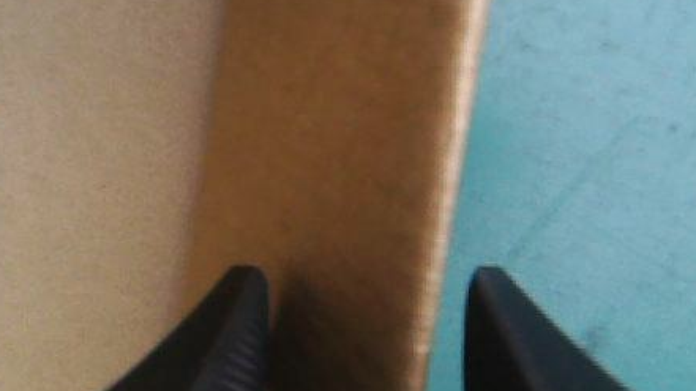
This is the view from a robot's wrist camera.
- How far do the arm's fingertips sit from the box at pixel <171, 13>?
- Approximately 9.5 cm.
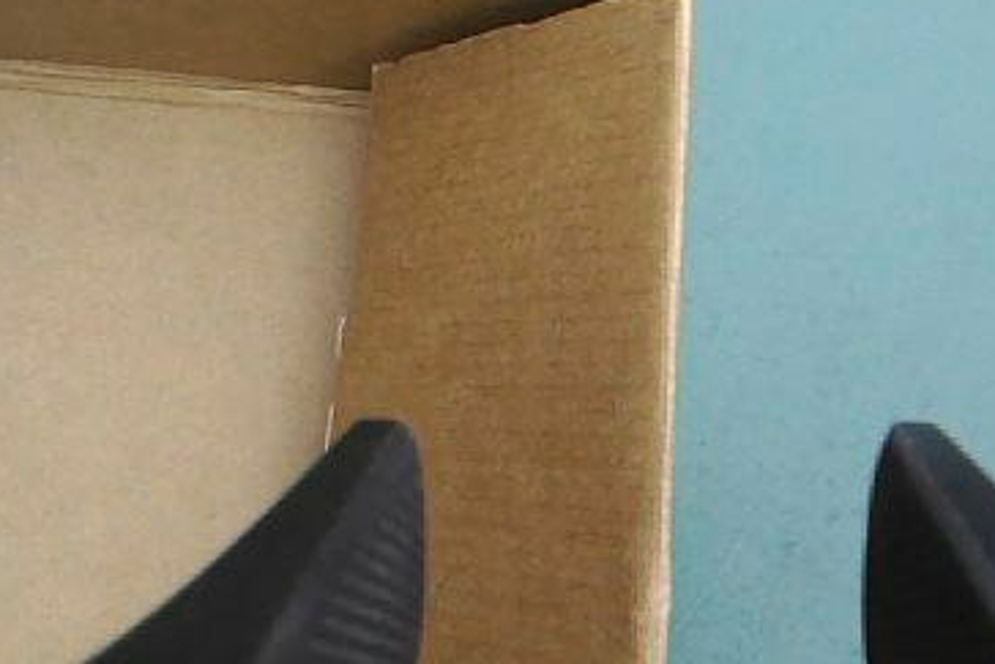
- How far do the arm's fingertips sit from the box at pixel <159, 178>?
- Approximately 25.4 cm.
